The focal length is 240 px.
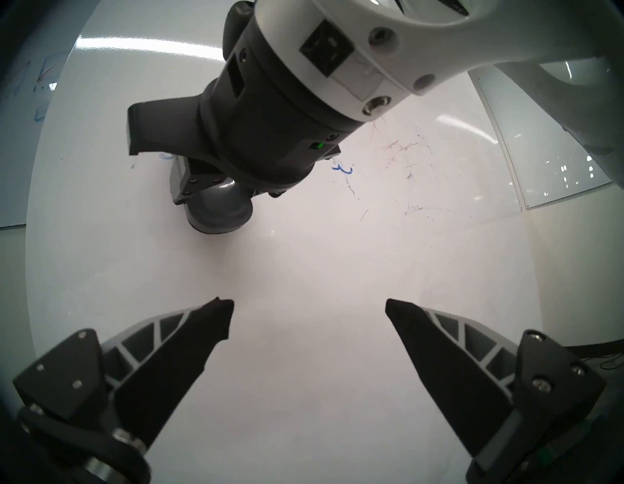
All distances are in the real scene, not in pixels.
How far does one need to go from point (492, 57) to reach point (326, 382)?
11.93 inches

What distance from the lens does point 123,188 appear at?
0.206 meters

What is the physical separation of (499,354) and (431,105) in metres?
0.672

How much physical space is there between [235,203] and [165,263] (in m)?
0.088

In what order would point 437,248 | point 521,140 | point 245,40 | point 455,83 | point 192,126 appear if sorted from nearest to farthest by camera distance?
1. point 245,40
2. point 192,126
3. point 437,248
4. point 455,83
5. point 521,140

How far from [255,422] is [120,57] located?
440 mm

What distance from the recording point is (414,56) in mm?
62

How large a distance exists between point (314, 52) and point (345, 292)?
272 millimetres

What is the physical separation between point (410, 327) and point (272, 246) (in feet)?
0.651

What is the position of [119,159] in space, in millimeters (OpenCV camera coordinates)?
(-189, -80, 207)

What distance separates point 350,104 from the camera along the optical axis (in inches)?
3.34

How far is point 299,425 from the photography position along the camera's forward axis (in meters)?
0.235

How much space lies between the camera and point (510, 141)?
86.1 cm

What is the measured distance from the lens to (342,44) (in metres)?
0.063

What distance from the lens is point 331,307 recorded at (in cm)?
29.0

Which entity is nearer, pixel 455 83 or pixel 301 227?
pixel 301 227

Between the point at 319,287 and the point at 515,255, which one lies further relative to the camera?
the point at 515,255

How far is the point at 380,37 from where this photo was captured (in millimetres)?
61

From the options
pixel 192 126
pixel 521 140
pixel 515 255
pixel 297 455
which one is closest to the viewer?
pixel 192 126

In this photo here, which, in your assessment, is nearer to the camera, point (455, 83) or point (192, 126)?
point (192, 126)

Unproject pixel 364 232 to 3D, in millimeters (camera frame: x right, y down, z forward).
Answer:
(80, -13, 344)

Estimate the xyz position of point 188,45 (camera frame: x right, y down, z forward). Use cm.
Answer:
(-16.3, -26.1, 26.7)

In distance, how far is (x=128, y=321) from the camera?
186 millimetres
